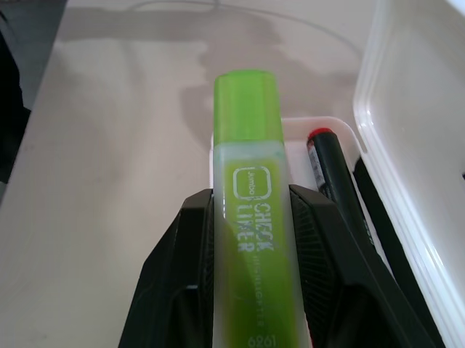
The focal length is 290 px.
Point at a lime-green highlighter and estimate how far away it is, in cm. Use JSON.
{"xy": [259, 306], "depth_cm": 7.2}
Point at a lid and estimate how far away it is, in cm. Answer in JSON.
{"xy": [248, 116], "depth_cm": 10.1}
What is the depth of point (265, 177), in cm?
8.8
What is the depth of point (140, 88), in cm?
22.0
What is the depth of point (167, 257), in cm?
6.3
